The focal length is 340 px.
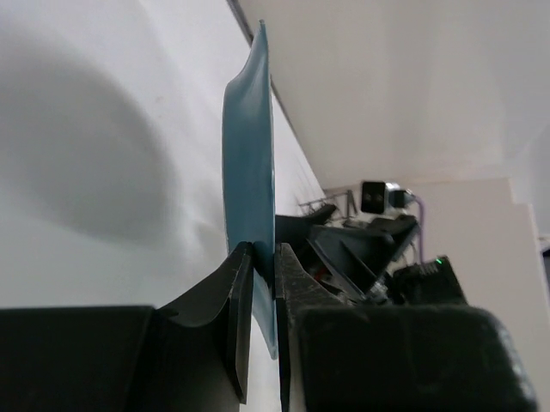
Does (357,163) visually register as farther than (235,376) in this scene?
Yes

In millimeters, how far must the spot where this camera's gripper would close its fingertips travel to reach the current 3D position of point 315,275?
210

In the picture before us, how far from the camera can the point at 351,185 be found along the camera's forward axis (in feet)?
3.48

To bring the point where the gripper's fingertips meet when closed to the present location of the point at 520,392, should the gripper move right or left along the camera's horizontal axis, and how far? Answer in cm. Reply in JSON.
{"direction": "right", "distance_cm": 2.8}

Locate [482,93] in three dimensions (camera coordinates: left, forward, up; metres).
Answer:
(-0.400, 0.649, 0.230)

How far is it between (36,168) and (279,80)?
0.52 metres

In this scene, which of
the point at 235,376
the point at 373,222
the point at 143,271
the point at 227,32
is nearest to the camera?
the point at 235,376

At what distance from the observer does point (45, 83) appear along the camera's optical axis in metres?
0.20

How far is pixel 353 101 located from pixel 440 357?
0.72 metres

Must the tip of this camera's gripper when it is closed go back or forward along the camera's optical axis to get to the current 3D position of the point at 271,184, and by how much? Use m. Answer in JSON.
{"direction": "back", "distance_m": 0.019}

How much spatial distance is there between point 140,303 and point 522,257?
36.43 inches

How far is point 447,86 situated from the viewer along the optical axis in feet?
2.10

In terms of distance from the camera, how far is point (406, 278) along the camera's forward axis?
0.36 m

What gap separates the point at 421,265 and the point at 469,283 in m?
0.61

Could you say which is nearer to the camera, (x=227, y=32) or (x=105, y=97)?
(x=105, y=97)

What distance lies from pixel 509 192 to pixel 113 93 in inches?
39.00

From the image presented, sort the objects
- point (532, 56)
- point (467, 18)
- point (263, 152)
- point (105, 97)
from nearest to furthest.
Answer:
point (263, 152) → point (105, 97) → point (467, 18) → point (532, 56)

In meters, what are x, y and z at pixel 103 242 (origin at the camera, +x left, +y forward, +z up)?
(0.125, 0.240, -0.023)

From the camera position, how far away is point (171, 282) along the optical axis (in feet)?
1.02

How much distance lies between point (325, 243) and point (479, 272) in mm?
764

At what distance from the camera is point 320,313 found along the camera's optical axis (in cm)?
3.4

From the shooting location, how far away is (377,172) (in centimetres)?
97.5

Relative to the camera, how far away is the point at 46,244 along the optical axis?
20.0 cm

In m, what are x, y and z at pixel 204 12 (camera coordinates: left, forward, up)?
(0.088, 0.398, 0.237)

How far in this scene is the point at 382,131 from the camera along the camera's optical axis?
2.581 ft

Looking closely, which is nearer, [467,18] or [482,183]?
[467,18]

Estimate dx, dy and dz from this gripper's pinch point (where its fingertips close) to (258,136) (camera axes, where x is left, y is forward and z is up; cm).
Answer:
(0.2, -1.6, 4.6)
